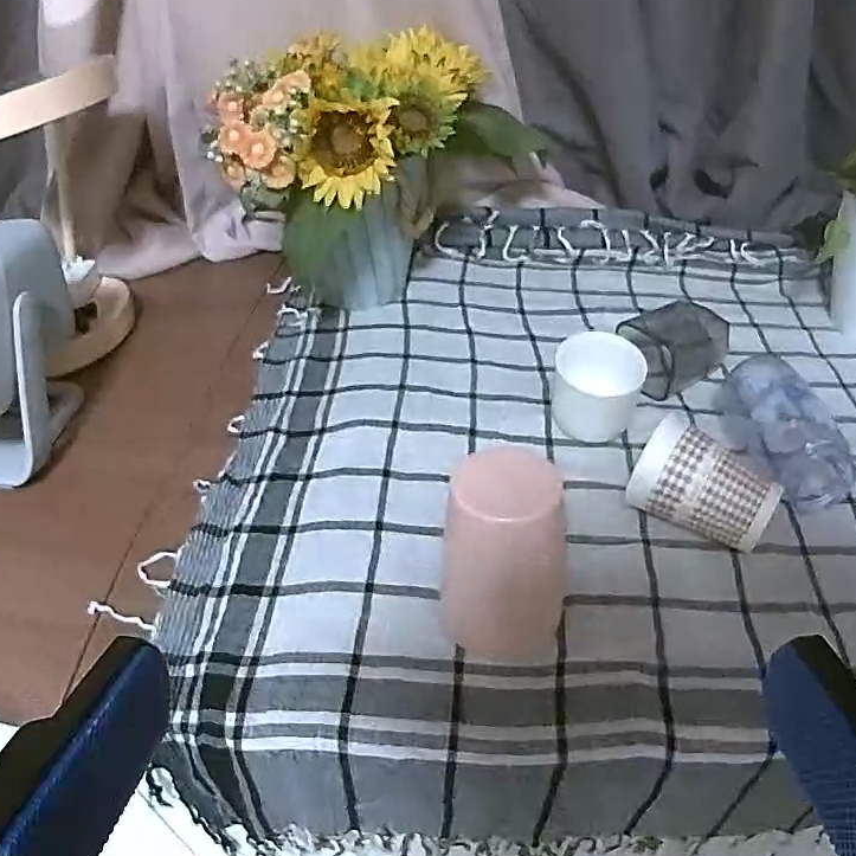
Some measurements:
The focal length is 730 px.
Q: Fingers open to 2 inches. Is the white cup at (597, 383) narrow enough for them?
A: no
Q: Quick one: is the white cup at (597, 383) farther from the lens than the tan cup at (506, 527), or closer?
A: farther
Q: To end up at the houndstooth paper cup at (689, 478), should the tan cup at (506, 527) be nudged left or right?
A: right
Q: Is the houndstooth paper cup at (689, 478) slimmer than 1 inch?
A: no
